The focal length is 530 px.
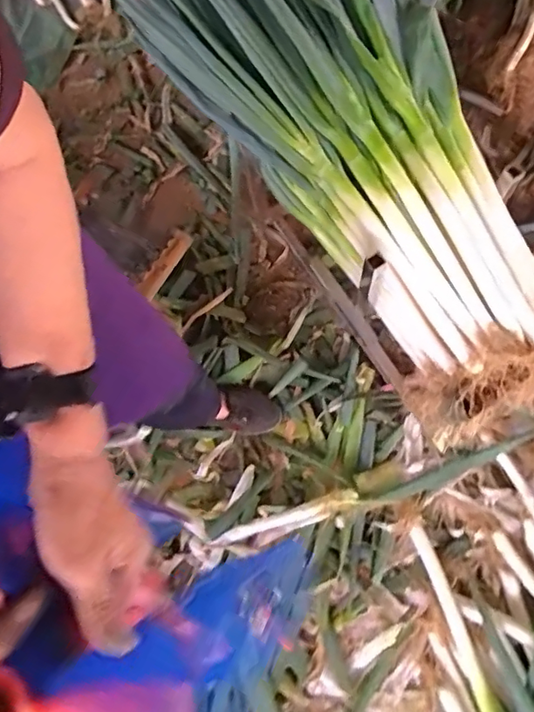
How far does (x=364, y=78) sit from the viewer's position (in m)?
0.745

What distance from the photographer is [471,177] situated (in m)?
0.776

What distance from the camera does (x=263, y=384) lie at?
1182 millimetres

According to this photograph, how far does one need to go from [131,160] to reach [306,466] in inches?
34.62

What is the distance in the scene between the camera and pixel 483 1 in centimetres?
117.1

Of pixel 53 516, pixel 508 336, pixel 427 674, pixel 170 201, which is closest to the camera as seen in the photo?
pixel 53 516

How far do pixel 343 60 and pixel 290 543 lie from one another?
880 millimetres

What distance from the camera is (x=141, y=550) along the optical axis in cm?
38.7

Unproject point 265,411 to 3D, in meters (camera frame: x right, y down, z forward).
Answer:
(0.003, 0.106, 1.139)

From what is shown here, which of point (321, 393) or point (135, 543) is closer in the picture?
point (135, 543)

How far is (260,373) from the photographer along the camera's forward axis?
3.888 feet

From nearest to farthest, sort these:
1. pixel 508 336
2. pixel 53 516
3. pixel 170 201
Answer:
pixel 53 516 → pixel 508 336 → pixel 170 201

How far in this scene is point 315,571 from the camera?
1.079 meters

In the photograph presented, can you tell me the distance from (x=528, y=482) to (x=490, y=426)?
0.129 metres

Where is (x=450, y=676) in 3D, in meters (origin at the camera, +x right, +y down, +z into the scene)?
(0.330, 0.552, 1.000)

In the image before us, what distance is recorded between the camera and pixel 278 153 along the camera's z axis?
81.0 centimetres

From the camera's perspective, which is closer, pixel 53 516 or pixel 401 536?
pixel 53 516

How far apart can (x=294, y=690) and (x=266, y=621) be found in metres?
0.117

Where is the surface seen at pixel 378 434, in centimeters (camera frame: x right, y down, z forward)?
(23.9, 15.8, 113.1)

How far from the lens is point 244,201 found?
4.132ft

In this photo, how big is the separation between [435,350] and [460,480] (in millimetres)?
353

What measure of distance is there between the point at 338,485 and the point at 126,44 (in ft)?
4.236

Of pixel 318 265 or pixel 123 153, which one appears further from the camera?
pixel 123 153
